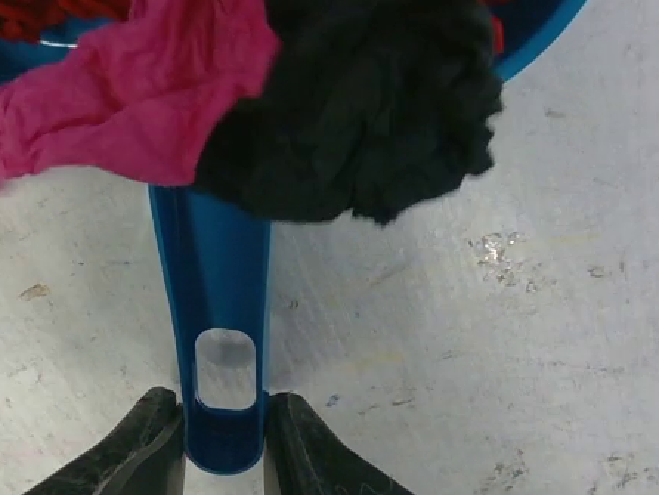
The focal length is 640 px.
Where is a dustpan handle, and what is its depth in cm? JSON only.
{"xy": [212, 240], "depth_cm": 12.9}
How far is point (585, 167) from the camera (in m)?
0.125
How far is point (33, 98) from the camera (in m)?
0.090
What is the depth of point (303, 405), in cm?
12.8
